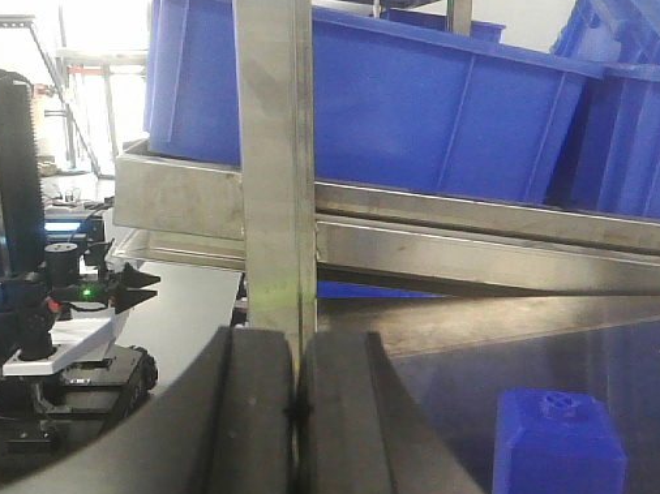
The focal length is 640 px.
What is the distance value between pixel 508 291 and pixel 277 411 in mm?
544

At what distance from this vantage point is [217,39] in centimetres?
59.6

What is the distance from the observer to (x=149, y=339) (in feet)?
6.913

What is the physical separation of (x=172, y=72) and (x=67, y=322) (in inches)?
35.55

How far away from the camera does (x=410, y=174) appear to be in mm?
690

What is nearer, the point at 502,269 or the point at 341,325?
the point at 341,325

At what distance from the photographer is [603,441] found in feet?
0.860

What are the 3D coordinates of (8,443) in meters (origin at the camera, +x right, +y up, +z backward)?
(-0.673, -0.413, -1.331)

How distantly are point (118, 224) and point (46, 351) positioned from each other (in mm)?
740

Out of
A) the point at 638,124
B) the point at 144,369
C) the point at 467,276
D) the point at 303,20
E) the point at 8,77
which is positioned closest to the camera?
the point at 303,20

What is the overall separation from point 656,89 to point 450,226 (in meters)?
0.233

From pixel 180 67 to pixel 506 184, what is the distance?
364mm

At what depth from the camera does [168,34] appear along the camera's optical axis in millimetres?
594

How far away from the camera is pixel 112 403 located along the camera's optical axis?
148.9 centimetres

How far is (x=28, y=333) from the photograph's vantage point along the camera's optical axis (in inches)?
46.75

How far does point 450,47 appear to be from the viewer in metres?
0.650

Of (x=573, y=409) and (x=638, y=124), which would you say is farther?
(x=638, y=124)

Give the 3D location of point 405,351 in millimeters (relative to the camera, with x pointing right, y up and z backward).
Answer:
(55, -78, -491)

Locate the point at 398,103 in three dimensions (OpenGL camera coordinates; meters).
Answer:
(0.070, 0.148, -0.666)

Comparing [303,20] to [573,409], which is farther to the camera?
[303,20]

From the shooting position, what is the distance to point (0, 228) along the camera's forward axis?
130.1cm

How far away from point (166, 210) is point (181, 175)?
0.038 metres

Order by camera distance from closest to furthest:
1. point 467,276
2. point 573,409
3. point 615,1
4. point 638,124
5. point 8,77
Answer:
point 573,409
point 467,276
point 638,124
point 615,1
point 8,77
